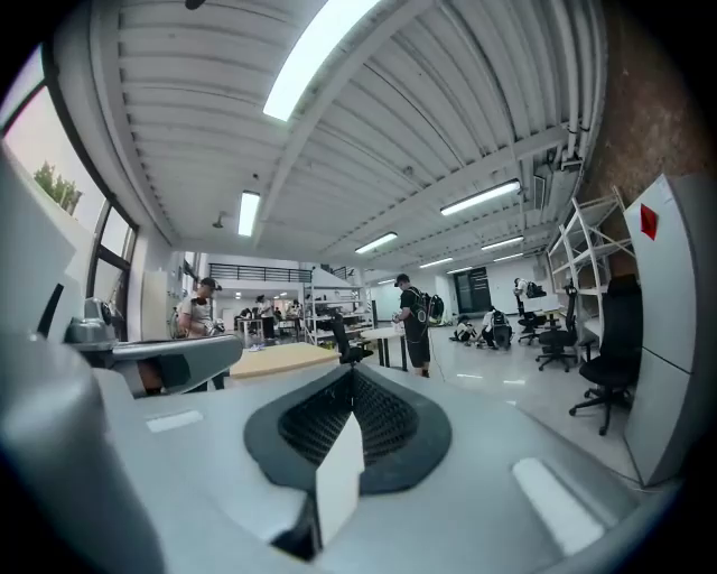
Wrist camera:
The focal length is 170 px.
Which object, the surface at <482, 350> or the surface at <309, 256>, has more distance to the camera? Reply in plain English. I'd go with the surface at <309, 256>.
Which is the more distant of the surface at <379, 149> and the surface at <255, 228>? Reply in plain English. The farther one is the surface at <255, 228>.
Which is farther from the spot the photo was taken from, the surface at <469, 147> or the surface at <310, 205>? Reply in plain English. It would be the surface at <310, 205>.
How much distance separates the camera from the surface at <472, 370>? Reply in plain English. Roughly 6.7 feet from the viewpoint.
What is the Euclidean distance between the surface at <309, 256> and the surface at <482, 350>? Reply in plain English. Estimated: 14.3 feet.
